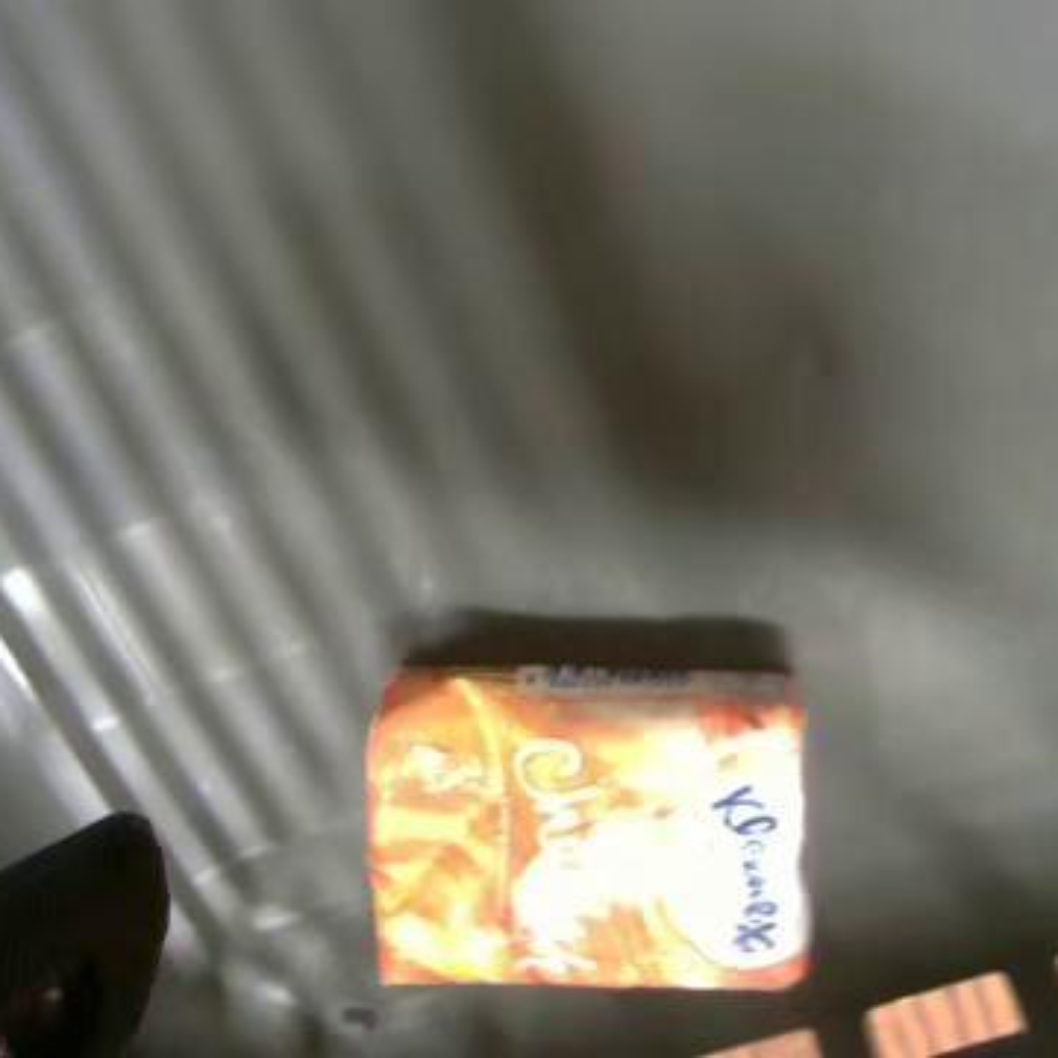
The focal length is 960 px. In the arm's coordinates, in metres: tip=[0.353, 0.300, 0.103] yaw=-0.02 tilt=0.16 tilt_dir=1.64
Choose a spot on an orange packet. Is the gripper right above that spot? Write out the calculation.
Orange packet: pixel (580, 789)
Where the gripper would land: (648, 586)
Offset right in the image ~ -0.010 m
Offset up in the image ~ -0.026 m
Image right, in the arm's axes = (cos(yaw), sin(yaw)) = (cos(-0.02), sin(-0.02)) = (1.000, -0.020)
Image up, in the arm's axes = (-sin(yaw), cos(yaw)) = (0.020, 1.000)
Move = offset right * image right + offset up * image up = -0.010 * (1.000, -0.020) + (-0.026) * (0.020, 1.000) = (-0.011, -0.026) m
Target = tip + move = (0.353, 0.300) + (-0.011, -0.026) = (0.342, 0.274) m
Distance to move = sqrt((-0.011)**2 + (-0.026)**2) = 0.028 m
Lined up (within 0.02 m)? 0.028 >= 0.02, so no
